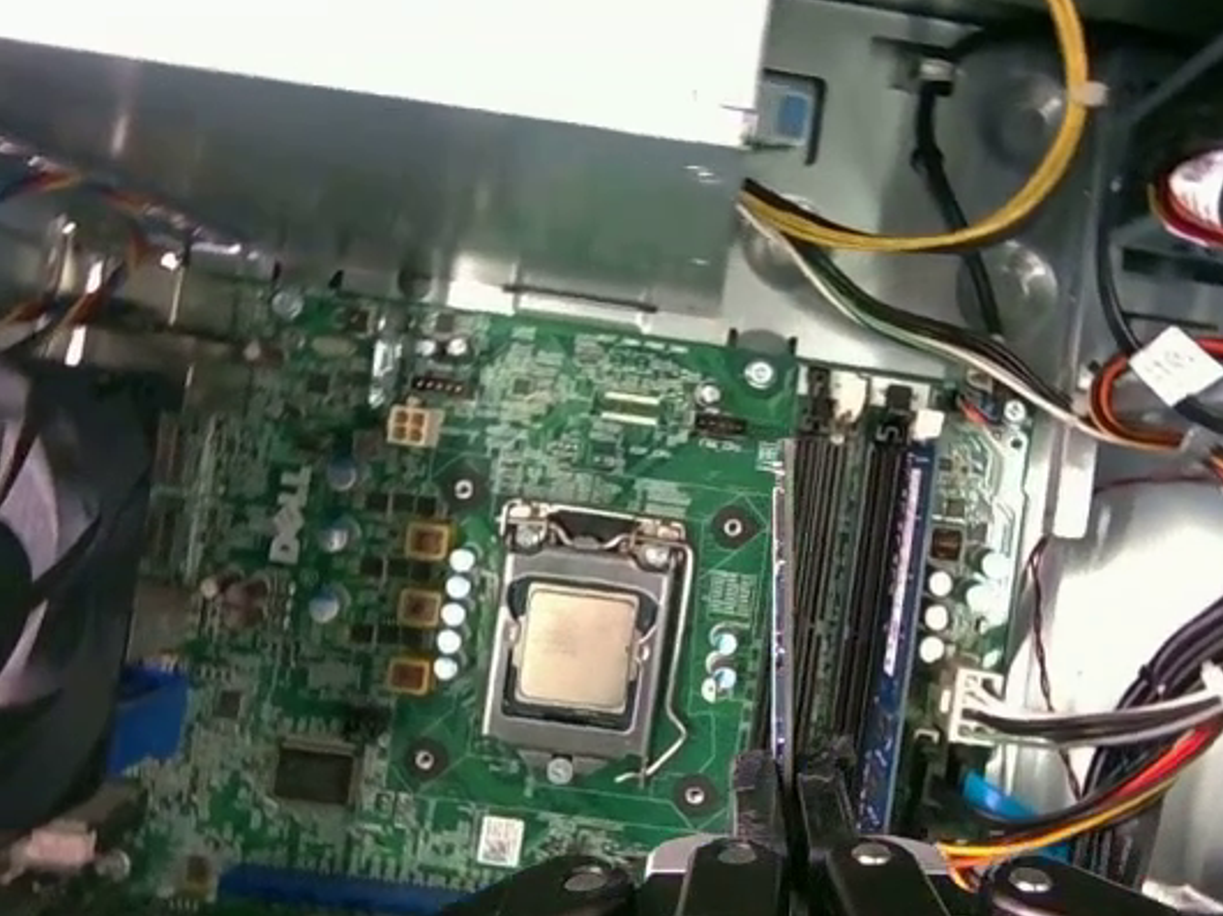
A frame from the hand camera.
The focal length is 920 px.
Q1. The processor socket seen at (598,582): how wide in millimeters? A rough figure will do. Just the number.
A1. 49

Q2. Estimate how far from the lens the processor socket seen at (598,582) is. (Unit: millimeters) A rough figure will do. Just the number.
A2. 249

